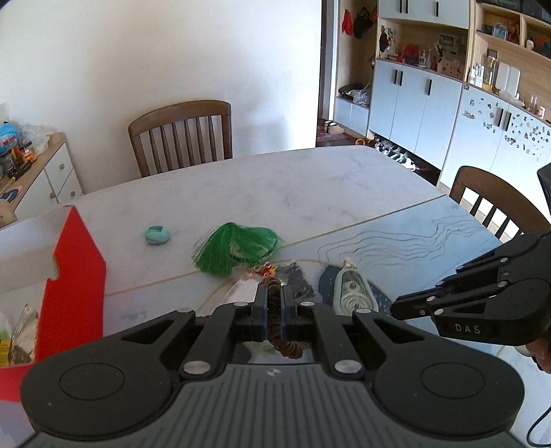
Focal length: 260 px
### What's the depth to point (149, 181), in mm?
about 505 mm

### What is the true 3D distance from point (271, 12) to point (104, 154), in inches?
about 40.2 in

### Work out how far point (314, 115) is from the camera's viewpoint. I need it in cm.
about 134.5 cm

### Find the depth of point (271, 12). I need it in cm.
about 88.2 cm

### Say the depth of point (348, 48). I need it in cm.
about 239.9 cm

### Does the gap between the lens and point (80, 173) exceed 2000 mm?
nope

